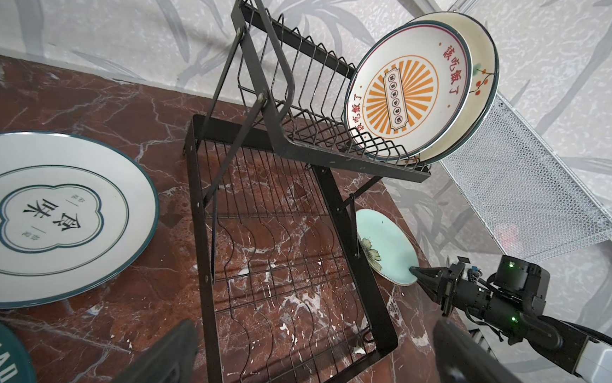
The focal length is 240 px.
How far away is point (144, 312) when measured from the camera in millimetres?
285

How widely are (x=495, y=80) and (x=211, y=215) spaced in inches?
16.83

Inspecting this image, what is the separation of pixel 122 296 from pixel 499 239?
717mm

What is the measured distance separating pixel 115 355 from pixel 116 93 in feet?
1.233

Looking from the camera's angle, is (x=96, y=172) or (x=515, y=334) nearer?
(x=96, y=172)

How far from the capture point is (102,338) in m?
0.255

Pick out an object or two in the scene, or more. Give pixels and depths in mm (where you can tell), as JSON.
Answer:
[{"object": "black wire dish rack", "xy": [347, 221]}, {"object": "white emblem plate", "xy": [50, 217], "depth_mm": 280}]

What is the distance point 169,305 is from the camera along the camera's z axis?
0.301 m

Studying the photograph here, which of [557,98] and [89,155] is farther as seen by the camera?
[557,98]

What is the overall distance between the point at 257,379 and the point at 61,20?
56.8 cm

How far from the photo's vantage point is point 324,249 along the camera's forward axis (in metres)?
0.495

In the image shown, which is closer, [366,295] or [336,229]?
[366,295]

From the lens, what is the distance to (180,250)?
34.3 centimetres

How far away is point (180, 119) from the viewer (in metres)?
0.465

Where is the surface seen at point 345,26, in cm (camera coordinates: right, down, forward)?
(9.9, -37.7, 58.7)

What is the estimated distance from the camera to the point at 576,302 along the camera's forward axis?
20.33 inches

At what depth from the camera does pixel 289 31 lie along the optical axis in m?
0.325

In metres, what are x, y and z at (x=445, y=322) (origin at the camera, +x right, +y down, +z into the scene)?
(0.052, 0.045, 0.085)
